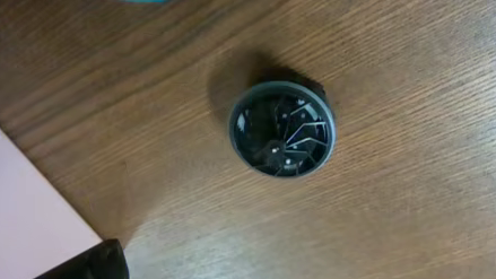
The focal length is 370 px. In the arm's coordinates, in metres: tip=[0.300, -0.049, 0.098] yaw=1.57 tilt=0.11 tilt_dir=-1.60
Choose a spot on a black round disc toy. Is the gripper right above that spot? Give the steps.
Black round disc toy: at (281, 128)
Going straight down, the gripper lands at: (323, 124)
Offset right in the image ≈ -0.020 m
Offset up in the image ≈ -0.002 m
Image right, in the arm's axes = (cos(yaw), sin(yaw)) = (cos(1.57), sin(1.57)) = (0.001, 1.000)
Image up, in the arm's axes = (-sin(yaw), cos(yaw)) = (-1.000, 0.001)
Move = offset right × image right + offset up × image up = -0.020 × (0.001, 1.000) + (-0.002) × (-1.000, 0.001) = (0.002, -0.020) m
Target = tip + move = (0.300, -0.049) + (0.002, -0.020) = (0.302, -0.069) m
Distance to move = √(0.002² + (-0.020)²) = 0.02010 m
Lined up (within 0.02 m)? 0.02010 ≥ 0.02, so no
